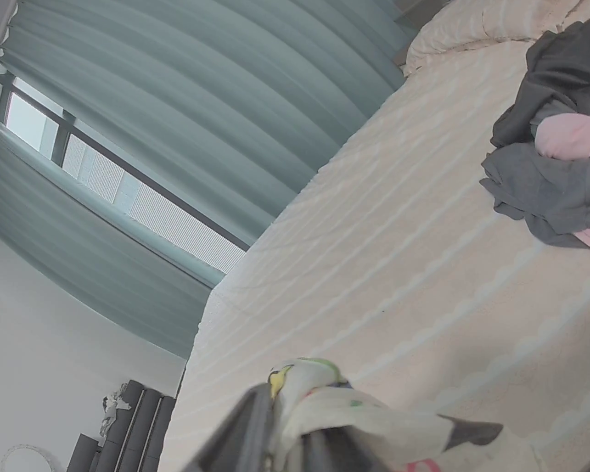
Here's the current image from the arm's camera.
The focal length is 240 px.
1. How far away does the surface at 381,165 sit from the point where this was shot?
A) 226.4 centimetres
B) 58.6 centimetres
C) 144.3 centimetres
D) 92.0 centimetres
B)
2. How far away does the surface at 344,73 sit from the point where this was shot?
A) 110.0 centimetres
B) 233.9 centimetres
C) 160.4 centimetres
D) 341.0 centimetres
A)
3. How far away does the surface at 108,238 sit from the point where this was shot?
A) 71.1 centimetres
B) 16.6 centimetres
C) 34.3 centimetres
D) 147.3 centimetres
D)
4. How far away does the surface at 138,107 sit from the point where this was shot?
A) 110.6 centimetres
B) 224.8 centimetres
A)
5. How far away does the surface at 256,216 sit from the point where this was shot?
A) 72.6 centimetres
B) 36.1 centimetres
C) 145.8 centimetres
C)
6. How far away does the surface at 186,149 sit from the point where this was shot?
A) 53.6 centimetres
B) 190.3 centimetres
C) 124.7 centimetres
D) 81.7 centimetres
C)
